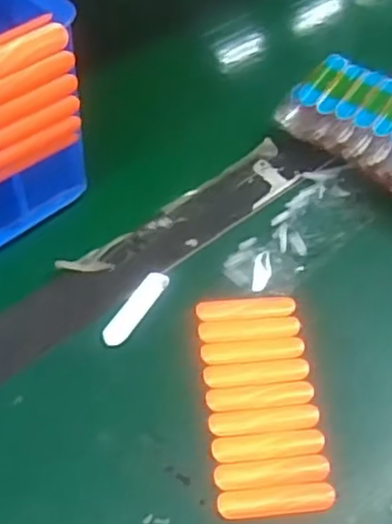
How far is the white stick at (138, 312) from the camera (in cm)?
44.8
